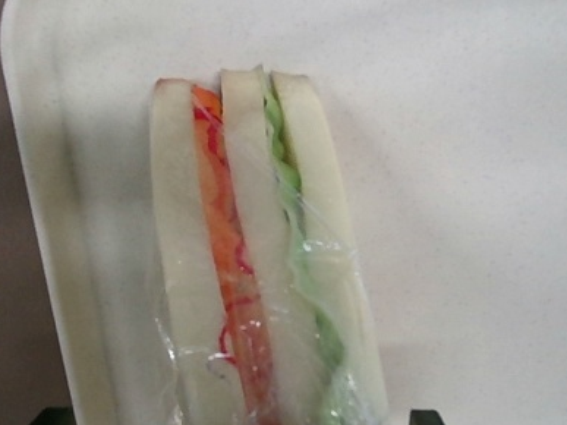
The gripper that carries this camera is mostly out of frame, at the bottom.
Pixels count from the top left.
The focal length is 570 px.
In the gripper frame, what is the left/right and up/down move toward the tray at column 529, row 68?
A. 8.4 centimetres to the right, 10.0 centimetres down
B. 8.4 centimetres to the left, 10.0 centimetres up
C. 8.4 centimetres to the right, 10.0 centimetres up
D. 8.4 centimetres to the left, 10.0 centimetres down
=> C
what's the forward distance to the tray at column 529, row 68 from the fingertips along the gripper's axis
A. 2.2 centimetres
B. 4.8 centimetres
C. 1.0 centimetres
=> A
